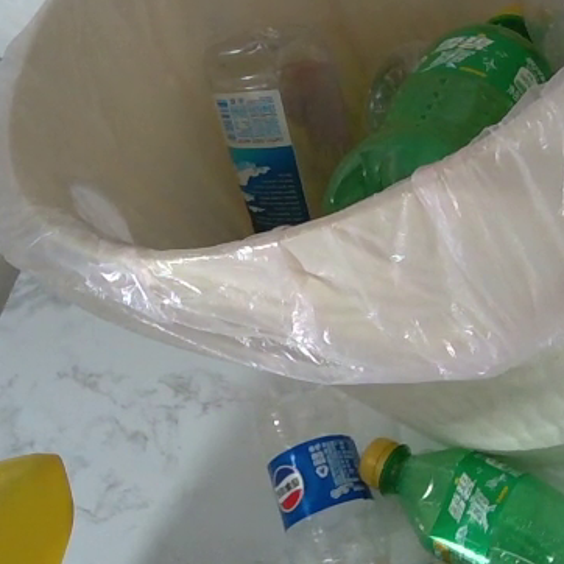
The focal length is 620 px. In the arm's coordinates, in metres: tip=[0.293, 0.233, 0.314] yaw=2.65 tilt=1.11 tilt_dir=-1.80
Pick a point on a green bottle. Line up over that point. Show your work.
Green bottle: at (505, 532)
Spot straight below the gripper: below the picture
Error right in the picture: about -0.033 m
Error up in the picture: about 0.038 m
Picture right, in the arm's axes = (cos(yaw), sin(yaw)) = (cos(2.65), sin(2.65)) = (-0.882, 0.472)
Picture up, in the arm's axes = (-sin(yaw), cos(yaw)) = (-0.472, -0.882)
Move = error right * picture right + error up * picture up = -0.033 * (-0.882, 0.472) + 0.038 * (-0.472, -0.882) = (0.011, -0.049) m
Target = tip + move = (0.293, 0.233) + (0.011, -0.049) = (0.304, 0.184) m
Length of the move = sqrt(0.011^2 + (-0.049)^2) = 0.050 m
Lined up before moving (within 0.02 m)? 0.050 >= 0.02, so no
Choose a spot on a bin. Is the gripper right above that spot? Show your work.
Bin: at (536, 345)
Spot straight below the gripper: below the picture
Error right in the picture: about 0.026 m
Error up in the picture: about 0.043 m
Picture right, in the arm's axes = (cos(yaw), sin(yaw)) = (cos(2.65), sin(2.65)) = (-0.882, 0.472)
Picture up, in the arm's axes = (-sin(yaw), cos(yaw)) = (-0.472, -0.882)
Move = error right * picture right + error up * picture up = 0.026 * (-0.882, 0.472) + 0.043 * (-0.472, -0.882) = (-0.043, -0.026) m
Target = tip + move = (0.293, 0.233) + (-0.043, -0.026) = (0.250, 0.207) m
Length of the move = sqrt((-0.043)^2 + (-0.026)^2) = 0.050 m
Lined up (within 0.02 m)? 0.050 >= 0.02, so no
